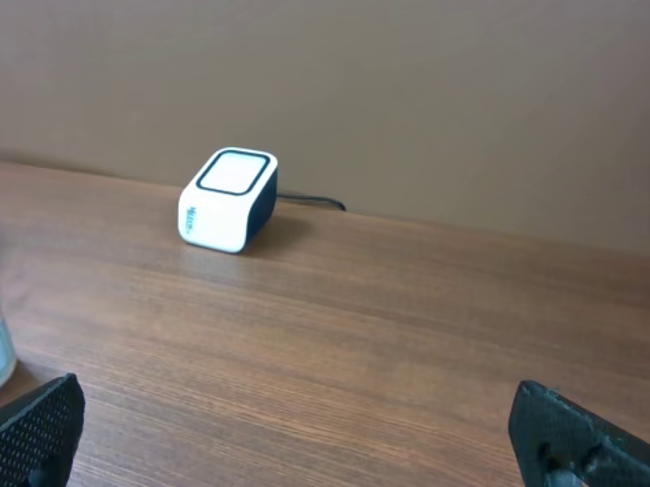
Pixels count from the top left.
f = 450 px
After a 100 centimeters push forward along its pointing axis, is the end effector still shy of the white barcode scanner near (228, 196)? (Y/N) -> N.
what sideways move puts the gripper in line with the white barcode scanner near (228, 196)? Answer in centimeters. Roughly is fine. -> 8 left
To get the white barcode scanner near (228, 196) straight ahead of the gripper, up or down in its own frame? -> down
